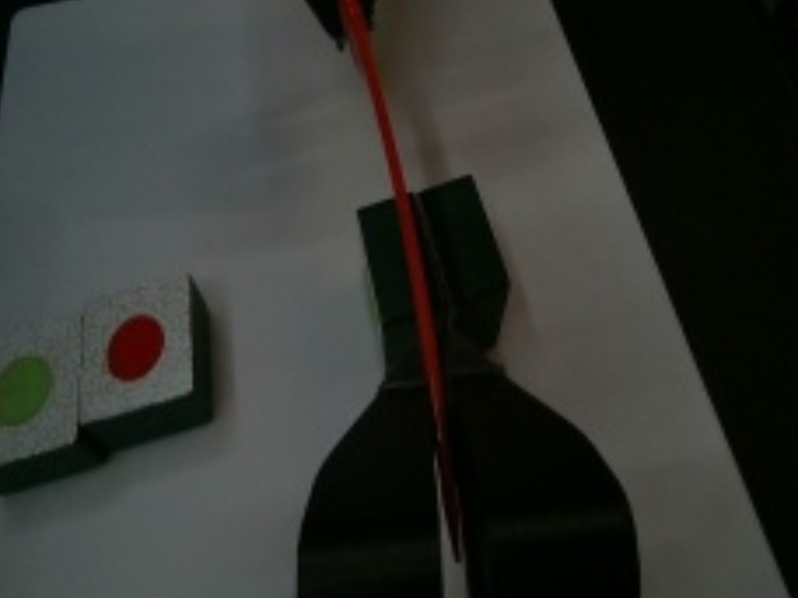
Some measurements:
Question: i wonder if the block seen at <145, 351> is wider than 3 inches
Format: JSON
Answer: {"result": false}

Question: Tell me how far into the scene the block seen at <145, 351> sits, measured from the camera. (Unit: inches) Format: JSON
Answer: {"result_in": 6.7}

